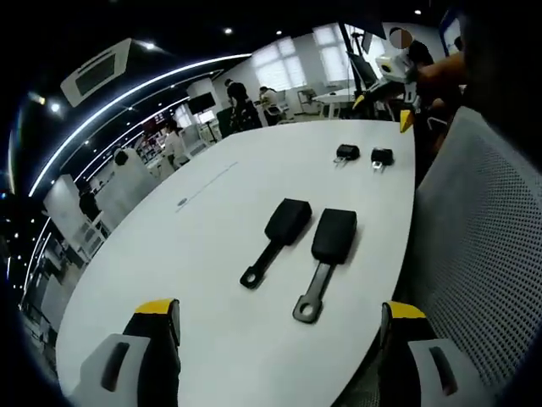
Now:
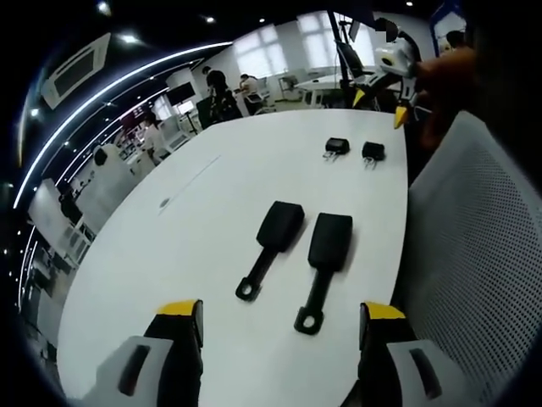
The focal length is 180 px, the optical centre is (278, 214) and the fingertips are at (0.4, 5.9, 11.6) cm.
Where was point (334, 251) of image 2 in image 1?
[338, 244]
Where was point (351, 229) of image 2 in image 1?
[354, 223]
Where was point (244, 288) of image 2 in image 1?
[248, 276]
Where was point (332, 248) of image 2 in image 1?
[335, 241]
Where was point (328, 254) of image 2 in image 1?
[331, 247]
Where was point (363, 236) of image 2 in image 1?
[368, 232]
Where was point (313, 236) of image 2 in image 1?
[317, 229]
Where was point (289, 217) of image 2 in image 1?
[296, 213]
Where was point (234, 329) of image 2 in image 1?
[234, 314]
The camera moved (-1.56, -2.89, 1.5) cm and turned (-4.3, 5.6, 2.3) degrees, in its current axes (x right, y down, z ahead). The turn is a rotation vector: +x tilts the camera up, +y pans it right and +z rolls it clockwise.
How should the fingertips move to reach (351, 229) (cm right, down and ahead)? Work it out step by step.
Match in image 1: (354, 223)
Lens distortion: small
Corrected for the turn = (354, 223) rotated by (4.3, -5.6, -2.3) degrees = (334, 207)
Shift in y = 207 - 229 = -22 px
Pixels from centre = 207 - 214 = -7 px
Depth = (focal length * move down - pixels from centre * move ahead) / shift = (180 * (-2.89) - (-7) * 1.5) / (-22) = (-520.2 - (-10.5)) / (-22) = -509.7 / (-22) = 23.2 cm
Right of the camera ≈ 10.0 cm
Down from the camera ≈ 2.1 cm
Offset = (right, down, depth) - fingertips = (10.0, 2.1, 23.2) - (0.4, 5.9, 11.6) = (9.6, -3.8, 11.6) cm
Between the fingers? no
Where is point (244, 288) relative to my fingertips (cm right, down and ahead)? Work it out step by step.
Match in image 1: (248, 276)
Lens distortion: too large to triangulate
Estimated depth ≈ 22.7 cm
Right of the camera ≈ -4.6 cm
Down from the camera ≈ 10.1 cm
Offset = (right, down, depth) - fingertips = (-4.6, 10.1, 22.7) - (0.4, 5.9, 11.6) = (-5.0, 4.2, 11.1) cm
Between the fingers? no
